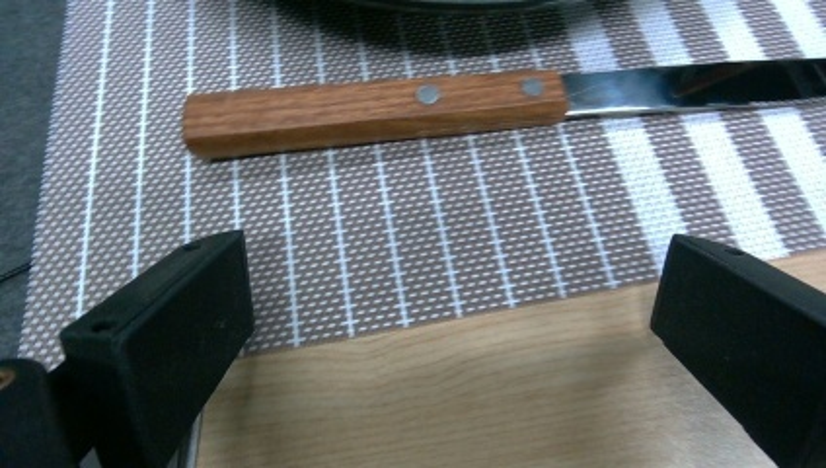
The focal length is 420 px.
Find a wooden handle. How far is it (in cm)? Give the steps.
Position in the image: (244, 121)
Opposite edges: (183, 128), (563, 95)
Size in the image = √((563 - 183)² + (128 - 95)²) = 381 px
True size ≈ 9.4 cm
Distance = focal length × true size / size in the image = 420 × 9.4 / 381 = 10.4 cm
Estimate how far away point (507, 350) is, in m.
0.096
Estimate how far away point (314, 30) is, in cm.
12.6
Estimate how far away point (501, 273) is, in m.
0.101
